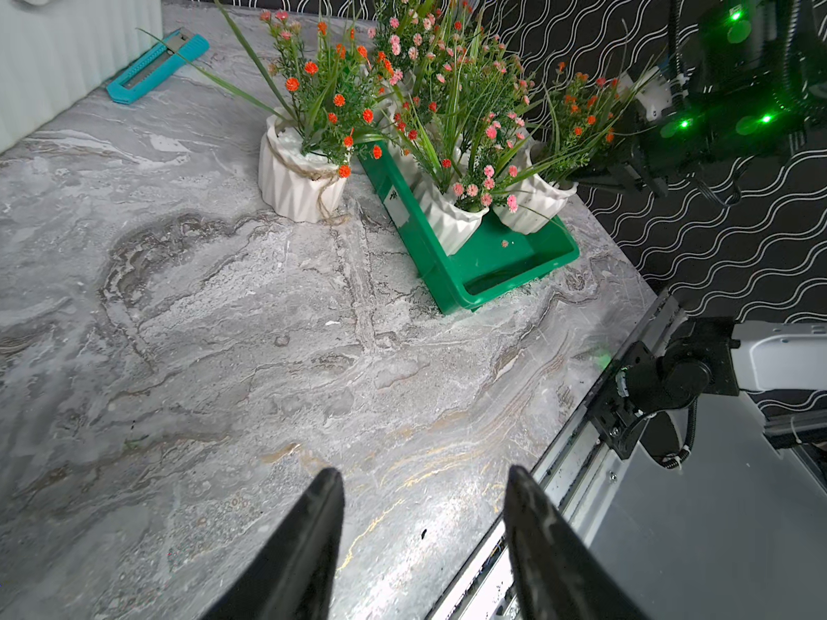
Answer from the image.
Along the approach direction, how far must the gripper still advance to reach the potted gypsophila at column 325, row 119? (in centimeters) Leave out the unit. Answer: 27.3
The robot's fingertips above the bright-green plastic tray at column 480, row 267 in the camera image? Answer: no
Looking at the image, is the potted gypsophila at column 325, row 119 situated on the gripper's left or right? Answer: left
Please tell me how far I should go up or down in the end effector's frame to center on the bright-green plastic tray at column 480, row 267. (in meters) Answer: 0.101 down
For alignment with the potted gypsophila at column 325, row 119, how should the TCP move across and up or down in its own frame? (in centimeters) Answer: 8.8 left and 7.8 up
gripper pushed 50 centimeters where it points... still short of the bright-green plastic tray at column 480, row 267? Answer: no
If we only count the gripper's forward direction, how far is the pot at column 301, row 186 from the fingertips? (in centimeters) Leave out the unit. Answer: 29.1
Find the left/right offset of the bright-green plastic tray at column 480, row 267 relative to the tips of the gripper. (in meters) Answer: 0.076 right
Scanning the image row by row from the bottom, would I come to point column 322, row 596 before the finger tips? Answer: yes
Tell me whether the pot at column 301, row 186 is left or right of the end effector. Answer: left
